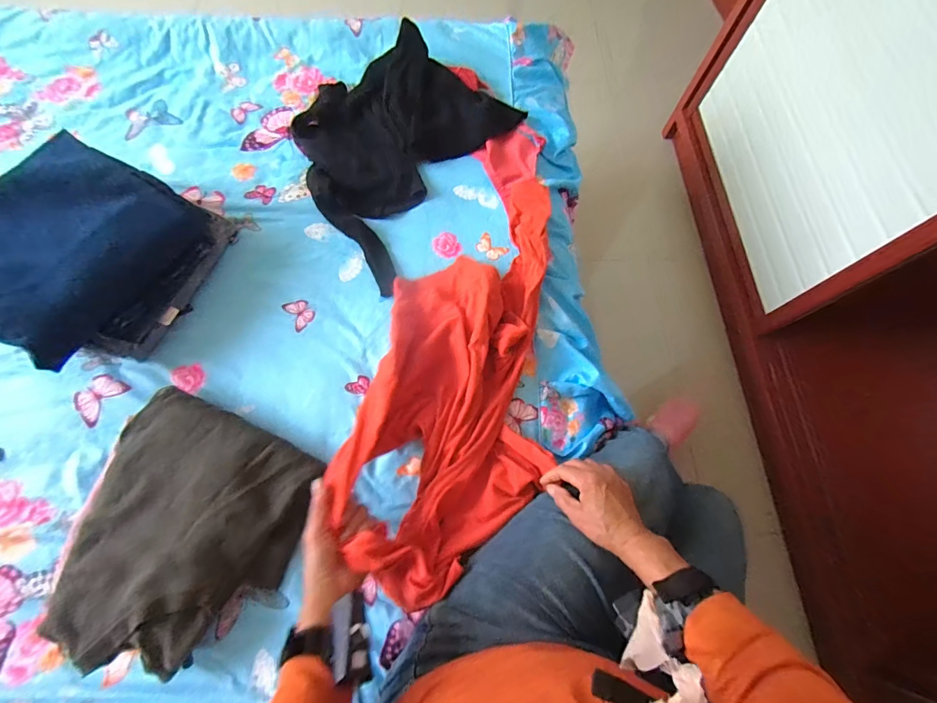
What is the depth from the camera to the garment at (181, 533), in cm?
50.6
